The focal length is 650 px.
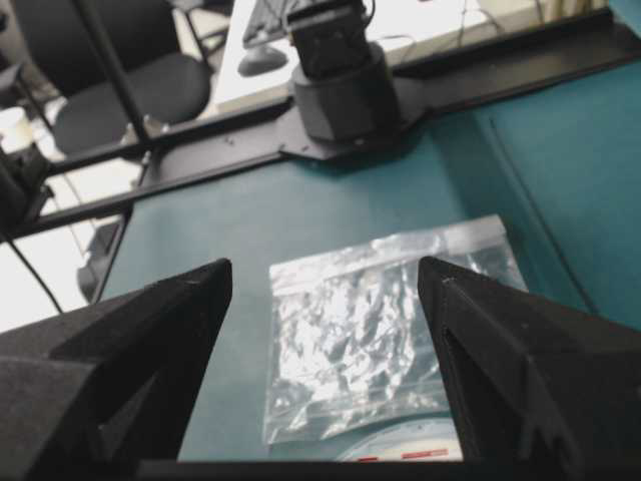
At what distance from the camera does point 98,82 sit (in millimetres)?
1800

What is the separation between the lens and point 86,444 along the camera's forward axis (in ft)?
0.30

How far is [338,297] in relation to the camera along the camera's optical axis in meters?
0.57

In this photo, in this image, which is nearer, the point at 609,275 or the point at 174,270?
the point at 609,275

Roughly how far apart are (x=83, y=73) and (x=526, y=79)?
1.36 metres

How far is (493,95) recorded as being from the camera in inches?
30.28

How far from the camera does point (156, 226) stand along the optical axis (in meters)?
0.75

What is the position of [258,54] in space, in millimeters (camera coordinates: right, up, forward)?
(-100, 337, 1124)

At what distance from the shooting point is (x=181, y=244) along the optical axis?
2.338 feet

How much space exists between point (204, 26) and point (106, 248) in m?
1.85

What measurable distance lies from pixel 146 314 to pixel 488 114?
0.69 metres

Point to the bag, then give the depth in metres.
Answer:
[377, 321], 0.535 metres

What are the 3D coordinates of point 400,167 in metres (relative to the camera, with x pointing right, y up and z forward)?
(0.091, 0.089, 0.707)

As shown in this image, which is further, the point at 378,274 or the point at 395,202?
the point at 395,202

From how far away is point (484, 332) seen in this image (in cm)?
9.6

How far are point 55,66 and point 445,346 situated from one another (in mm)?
1847

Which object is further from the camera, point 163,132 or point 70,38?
point 70,38

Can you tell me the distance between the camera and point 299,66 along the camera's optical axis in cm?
76.5
